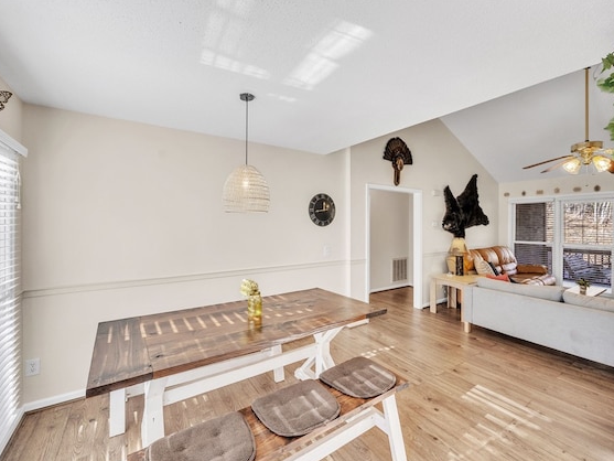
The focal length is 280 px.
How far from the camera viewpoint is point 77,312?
7.95 feet

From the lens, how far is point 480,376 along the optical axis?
2.51 meters

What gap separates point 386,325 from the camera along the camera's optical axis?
153 inches

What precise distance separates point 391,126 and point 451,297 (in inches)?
134

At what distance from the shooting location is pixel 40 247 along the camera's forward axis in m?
2.29

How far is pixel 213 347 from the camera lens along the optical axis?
1.54m

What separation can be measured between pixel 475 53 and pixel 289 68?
106 cm

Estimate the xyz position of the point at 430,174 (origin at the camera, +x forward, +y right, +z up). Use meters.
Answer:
(4.73, 2.14, 0.96)

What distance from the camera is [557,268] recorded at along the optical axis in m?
5.16

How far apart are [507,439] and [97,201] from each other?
3567 mm

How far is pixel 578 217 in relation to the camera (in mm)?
4932

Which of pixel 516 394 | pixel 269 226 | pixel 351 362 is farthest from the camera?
pixel 269 226

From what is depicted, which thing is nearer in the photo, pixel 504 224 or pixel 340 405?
pixel 340 405

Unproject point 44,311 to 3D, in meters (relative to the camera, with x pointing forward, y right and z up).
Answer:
(2.32, -2.08, -0.65)

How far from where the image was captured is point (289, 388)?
1.54 meters

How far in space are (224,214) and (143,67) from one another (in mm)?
1556

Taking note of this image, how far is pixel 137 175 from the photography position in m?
2.63

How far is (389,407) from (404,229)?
5126 mm

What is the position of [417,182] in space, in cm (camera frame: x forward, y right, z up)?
(456, 184, 79)

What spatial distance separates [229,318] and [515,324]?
3115 millimetres

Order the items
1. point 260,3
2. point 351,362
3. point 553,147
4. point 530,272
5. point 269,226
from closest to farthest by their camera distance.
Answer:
1. point 260,3
2. point 351,362
3. point 269,226
4. point 553,147
5. point 530,272

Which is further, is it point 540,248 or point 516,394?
point 540,248

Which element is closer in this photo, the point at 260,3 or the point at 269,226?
the point at 260,3
